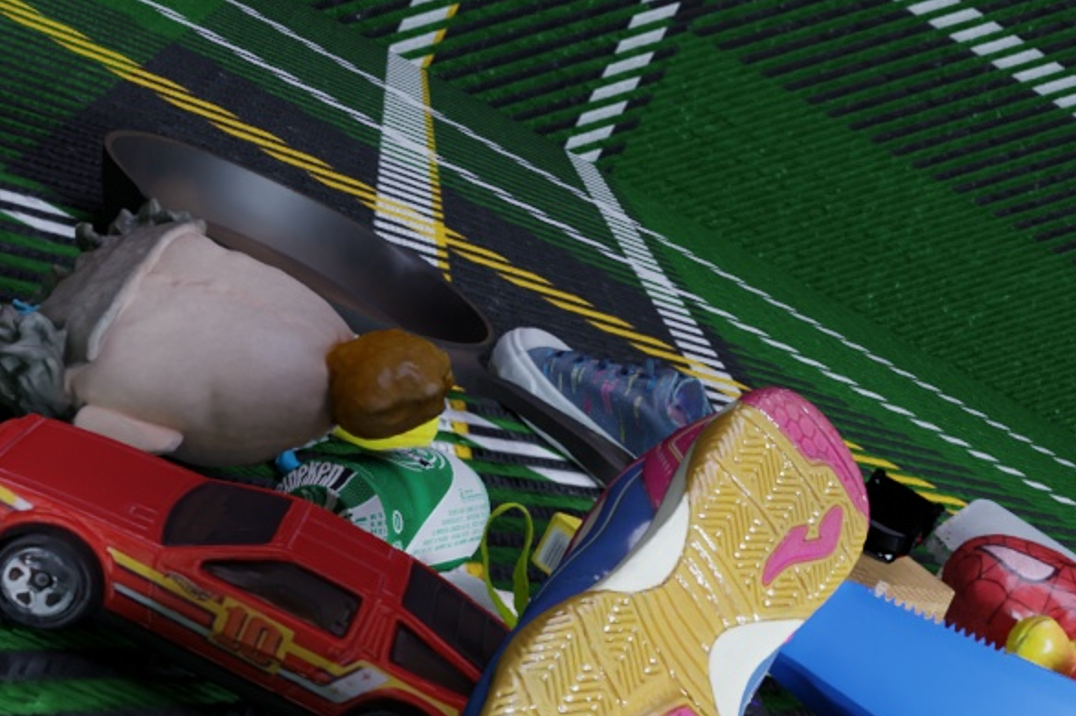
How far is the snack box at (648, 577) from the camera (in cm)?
76.0
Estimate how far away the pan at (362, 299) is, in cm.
91.1
